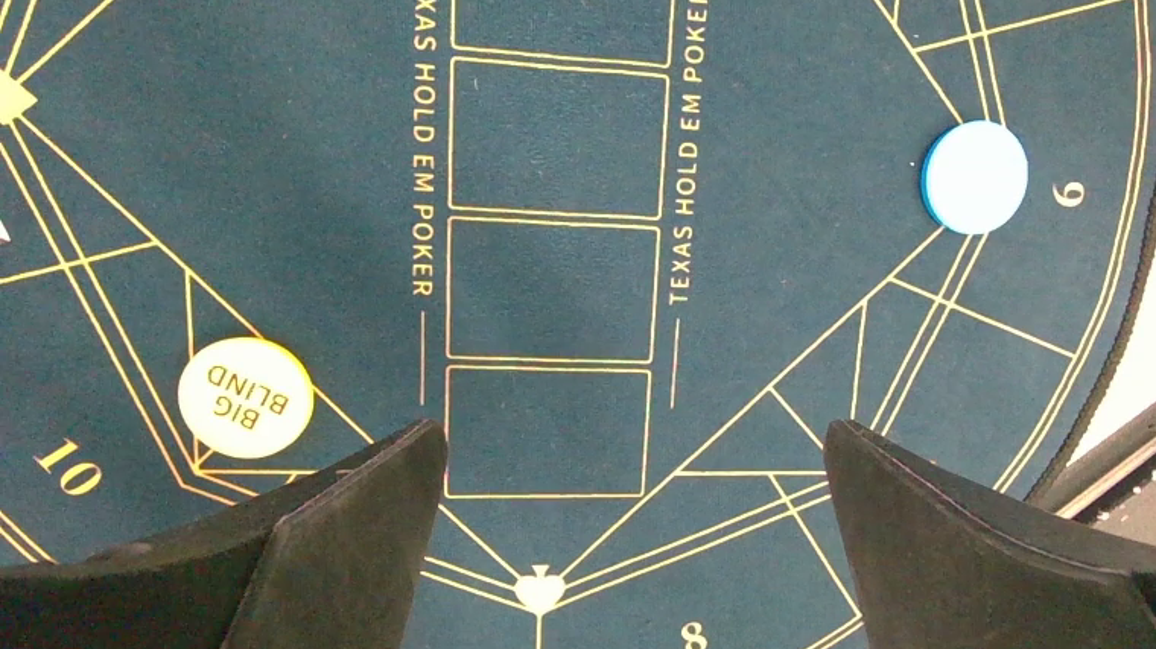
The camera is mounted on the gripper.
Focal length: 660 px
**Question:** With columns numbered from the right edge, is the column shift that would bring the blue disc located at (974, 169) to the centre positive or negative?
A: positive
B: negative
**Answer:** A

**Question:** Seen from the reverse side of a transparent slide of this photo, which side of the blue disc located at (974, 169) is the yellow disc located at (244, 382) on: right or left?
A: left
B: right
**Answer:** B

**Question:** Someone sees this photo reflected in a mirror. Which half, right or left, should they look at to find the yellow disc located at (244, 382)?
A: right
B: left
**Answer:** A

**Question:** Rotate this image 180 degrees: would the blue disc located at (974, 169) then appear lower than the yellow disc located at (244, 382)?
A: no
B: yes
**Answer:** B

